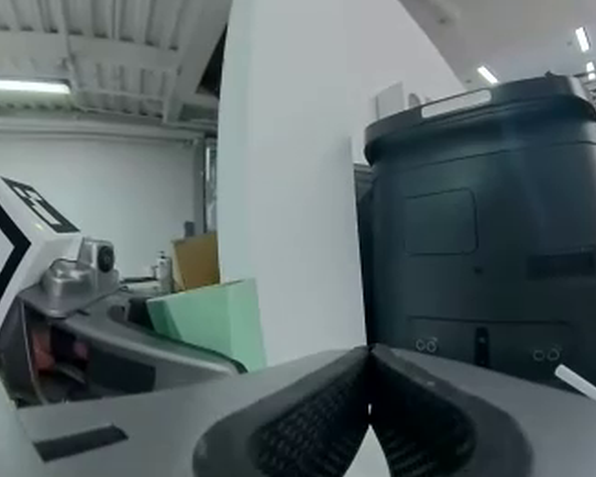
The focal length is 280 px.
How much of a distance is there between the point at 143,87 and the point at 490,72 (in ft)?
19.878

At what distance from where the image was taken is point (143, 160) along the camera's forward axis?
3.541 meters

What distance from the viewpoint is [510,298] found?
385 millimetres

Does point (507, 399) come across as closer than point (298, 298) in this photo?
Yes

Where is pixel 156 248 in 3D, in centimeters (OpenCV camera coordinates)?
(-181.4, 14.7, 357.1)

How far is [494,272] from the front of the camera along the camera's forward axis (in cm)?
40.5

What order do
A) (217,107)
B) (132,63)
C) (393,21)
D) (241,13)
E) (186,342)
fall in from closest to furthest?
1. (186,342)
2. (241,13)
3. (393,21)
4. (132,63)
5. (217,107)

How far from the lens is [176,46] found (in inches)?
88.47

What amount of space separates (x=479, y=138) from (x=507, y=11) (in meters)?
5.911

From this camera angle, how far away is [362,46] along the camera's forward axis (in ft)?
5.776

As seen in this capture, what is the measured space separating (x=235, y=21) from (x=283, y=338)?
0.704m

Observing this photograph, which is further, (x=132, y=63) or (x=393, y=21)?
(x=132, y=63)

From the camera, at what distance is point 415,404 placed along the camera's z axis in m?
0.074

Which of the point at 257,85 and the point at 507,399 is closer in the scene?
the point at 507,399

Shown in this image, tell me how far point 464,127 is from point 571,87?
0.201 metres

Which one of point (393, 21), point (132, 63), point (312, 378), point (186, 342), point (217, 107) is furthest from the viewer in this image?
point (217, 107)

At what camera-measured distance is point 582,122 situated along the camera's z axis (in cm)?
28.9

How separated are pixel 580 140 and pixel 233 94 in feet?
2.180

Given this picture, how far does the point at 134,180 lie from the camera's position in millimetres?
3488

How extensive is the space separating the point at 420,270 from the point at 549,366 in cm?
30.3

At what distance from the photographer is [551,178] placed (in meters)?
0.330

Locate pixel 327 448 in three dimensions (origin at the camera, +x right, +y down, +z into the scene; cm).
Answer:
(0.6, 6.9, 8.2)

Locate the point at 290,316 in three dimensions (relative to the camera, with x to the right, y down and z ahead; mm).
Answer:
(-16, 137, 496)
